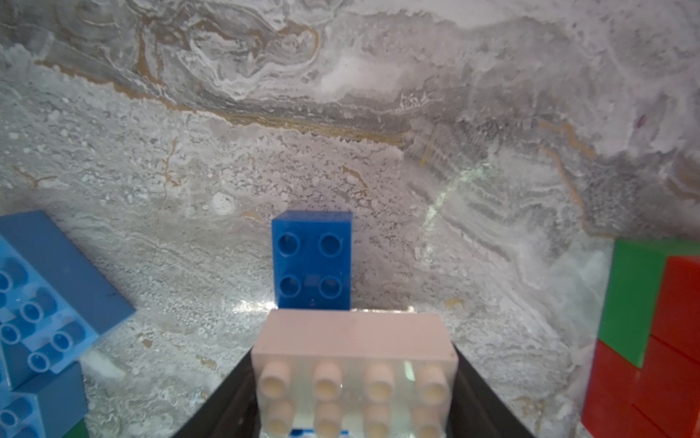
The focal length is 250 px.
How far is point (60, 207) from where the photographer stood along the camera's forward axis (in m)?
0.118

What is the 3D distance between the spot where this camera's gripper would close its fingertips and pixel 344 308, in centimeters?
1.6

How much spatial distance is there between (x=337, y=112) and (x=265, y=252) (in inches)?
2.72

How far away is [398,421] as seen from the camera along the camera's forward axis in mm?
72

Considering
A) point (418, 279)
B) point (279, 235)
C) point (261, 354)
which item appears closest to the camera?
point (261, 354)

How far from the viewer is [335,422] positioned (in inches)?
2.77

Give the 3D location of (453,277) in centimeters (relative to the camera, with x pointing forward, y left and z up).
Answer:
(11.9, -5.0, -2.9)

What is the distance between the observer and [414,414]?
0.069 m

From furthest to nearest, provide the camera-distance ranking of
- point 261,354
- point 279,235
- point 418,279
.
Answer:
1. point 418,279
2. point 279,235
3. point 261,354

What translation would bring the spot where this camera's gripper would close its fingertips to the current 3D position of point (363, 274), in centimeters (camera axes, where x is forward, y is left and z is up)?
(2.5, -0.6, 2.3)

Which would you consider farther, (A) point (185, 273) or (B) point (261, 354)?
(A) point (185, 273)

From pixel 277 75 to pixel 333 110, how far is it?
0.089 feet

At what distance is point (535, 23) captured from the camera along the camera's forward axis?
0.321 feet

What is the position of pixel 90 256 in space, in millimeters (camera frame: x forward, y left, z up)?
(122, 130, -20)

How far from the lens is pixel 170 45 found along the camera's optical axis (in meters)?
0.103

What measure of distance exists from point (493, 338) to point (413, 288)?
4.8cm

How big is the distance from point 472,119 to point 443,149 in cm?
1.6

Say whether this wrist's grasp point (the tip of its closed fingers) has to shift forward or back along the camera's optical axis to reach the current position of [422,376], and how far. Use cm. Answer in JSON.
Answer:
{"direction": "back", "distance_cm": 2.7}

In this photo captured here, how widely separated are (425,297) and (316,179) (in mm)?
75

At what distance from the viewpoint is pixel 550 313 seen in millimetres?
121

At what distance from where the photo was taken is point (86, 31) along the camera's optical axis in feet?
0.339

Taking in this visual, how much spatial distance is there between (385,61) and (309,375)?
0.110 m

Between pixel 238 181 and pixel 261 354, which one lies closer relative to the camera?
pixel 261 354

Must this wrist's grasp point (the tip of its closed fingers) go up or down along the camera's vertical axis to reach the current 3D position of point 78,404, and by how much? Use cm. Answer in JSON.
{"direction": "down", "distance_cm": 4.7}

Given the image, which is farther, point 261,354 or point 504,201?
point 504,201

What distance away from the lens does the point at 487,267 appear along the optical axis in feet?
0.385

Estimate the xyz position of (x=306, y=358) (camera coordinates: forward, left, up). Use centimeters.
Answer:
(6.9, 1.2, -3.8)
